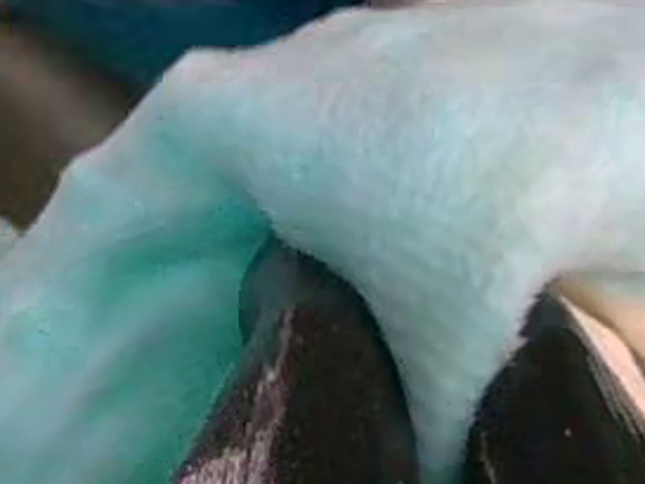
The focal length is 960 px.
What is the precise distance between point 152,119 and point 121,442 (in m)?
0.037

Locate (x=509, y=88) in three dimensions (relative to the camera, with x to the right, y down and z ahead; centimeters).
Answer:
(1.5, -1.3, 7.8)

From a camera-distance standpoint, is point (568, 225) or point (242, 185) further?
point (242, 185)

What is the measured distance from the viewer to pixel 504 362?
6.8 cm

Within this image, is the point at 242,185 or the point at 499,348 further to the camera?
the point at 242,185

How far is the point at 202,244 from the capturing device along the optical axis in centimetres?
10.7

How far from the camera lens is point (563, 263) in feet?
0.235

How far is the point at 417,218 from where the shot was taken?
0.070 m

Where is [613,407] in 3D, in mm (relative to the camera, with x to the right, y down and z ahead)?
(19, 11, 65)

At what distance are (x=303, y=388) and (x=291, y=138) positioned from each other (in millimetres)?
26

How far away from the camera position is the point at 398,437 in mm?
64

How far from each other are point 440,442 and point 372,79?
0.107 ft

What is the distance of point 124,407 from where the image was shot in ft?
0.345

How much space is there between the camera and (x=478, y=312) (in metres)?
0.068

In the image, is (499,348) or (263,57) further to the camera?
(263,57)

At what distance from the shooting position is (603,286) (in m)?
0.083

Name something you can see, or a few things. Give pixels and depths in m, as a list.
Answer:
- fabric (506, 173): 0.069 m
